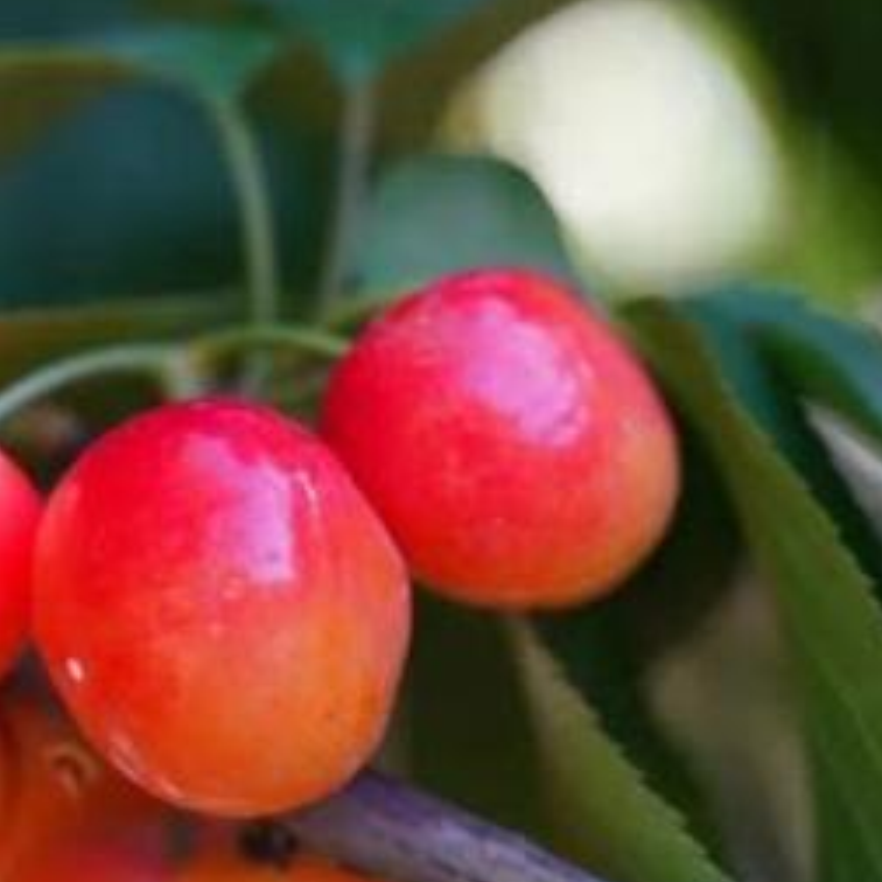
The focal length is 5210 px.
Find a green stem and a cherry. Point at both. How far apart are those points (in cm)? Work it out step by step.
Green stem: at (348, 190), depth ≈ 32.9 cm
Cherry: at (222, 607), depth ≈ 26.6 cm
Gap in the image plane ≈ 2.6 cm
Depth gap = 32.9 - 26.6 = 6.3 cm
Total distance = sqrt(gap in the image plane^2 + depth gap^2) = sqrt(2.6^2 + 6.3^2) = 6.8 cm
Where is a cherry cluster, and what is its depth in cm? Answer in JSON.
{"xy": [145, 719], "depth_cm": 26.5}
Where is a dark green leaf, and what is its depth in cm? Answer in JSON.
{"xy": [831, 712], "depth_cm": 28.8}
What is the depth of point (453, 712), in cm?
32.1
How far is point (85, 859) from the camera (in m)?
0.296
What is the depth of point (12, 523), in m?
0.273
